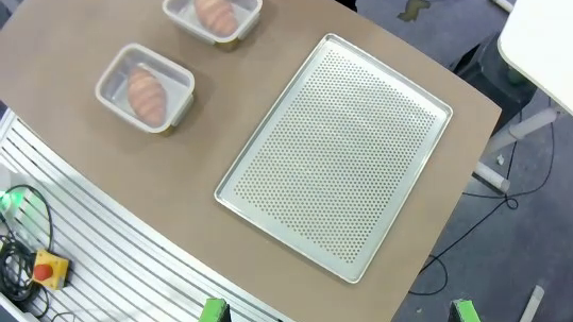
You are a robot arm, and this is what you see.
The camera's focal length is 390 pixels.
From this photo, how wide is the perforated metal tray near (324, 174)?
It's about 0.306m across.
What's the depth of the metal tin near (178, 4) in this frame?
It's roughly 0.695m from the lens.
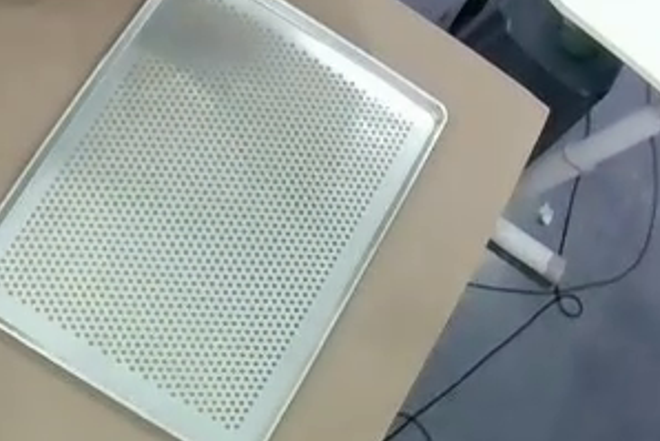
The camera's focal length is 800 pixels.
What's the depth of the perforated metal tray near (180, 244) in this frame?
It's roughly 0.714m from the lens.
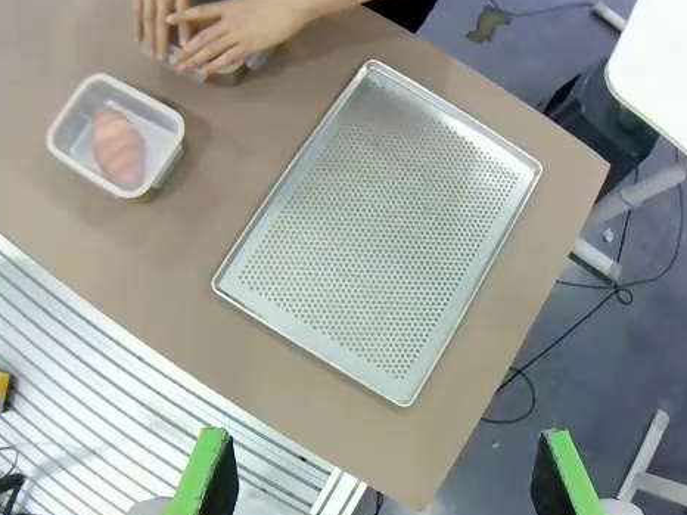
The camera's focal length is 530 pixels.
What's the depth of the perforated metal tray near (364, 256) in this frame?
It's roughly 0.714m from the lens.
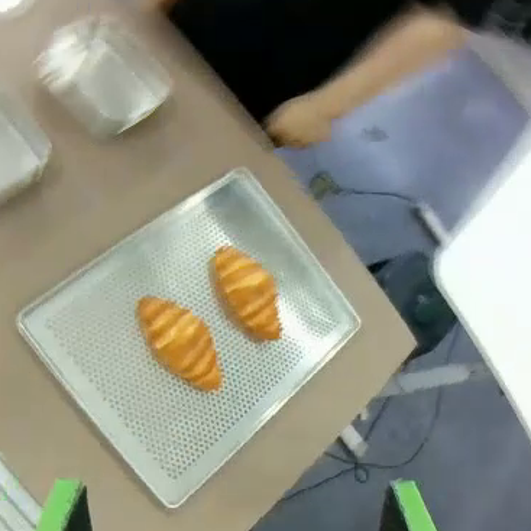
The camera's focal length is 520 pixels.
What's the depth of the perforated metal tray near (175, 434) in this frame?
It's roughly 0.656m from the lens.
